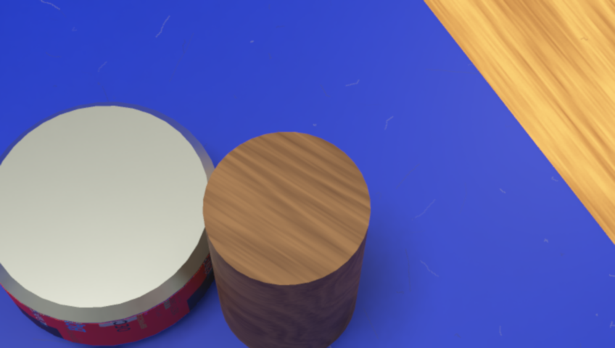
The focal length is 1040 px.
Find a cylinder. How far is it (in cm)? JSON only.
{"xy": [286, 239], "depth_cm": 31.0}
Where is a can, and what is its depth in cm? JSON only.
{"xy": [104, 223], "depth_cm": 35.8}
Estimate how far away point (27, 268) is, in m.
0.350
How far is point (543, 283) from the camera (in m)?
0.387
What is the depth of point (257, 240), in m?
0.309
